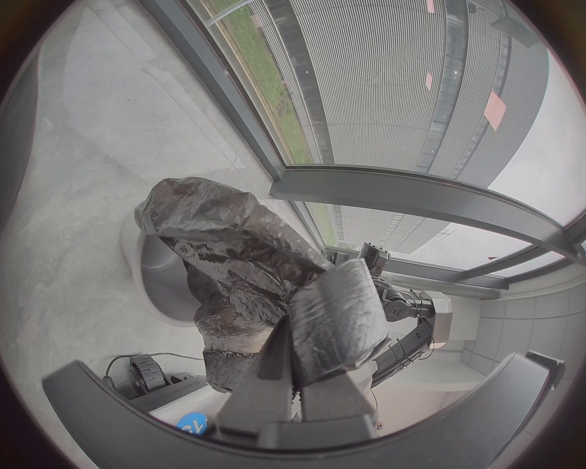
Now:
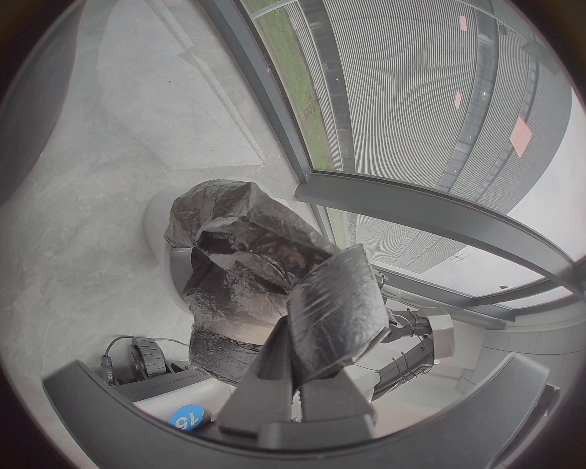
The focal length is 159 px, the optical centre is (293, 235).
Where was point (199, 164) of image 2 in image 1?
[167, 177]
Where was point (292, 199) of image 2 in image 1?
[268, 198]
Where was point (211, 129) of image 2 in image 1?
[174, 141]
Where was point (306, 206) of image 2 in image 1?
[283, 203]
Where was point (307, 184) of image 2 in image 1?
[281, 181]
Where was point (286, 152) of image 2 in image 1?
[255, 152]
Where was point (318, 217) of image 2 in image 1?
[298, 213]
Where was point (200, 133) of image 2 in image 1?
[163, 146]
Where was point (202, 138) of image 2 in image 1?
[166, 151]
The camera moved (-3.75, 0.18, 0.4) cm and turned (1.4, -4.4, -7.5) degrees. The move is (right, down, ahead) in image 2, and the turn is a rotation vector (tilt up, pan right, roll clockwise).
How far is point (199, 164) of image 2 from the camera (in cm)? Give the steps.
In image 1: (167, 177)
Lens distortion: too large to triangulate
Depth by eye ≈ 36.1 cm
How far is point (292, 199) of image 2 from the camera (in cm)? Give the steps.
In image 1: (268, 198)
Lens distortion: small
With the camera's turn undone = (268, 198) rotated by (-1.4, 4.4, 7.5) degrees = (285, 200)
Shift in x = 285 - 292 = -7 px, too small to triangulate
Depth by eye ≈ 80.4 cm
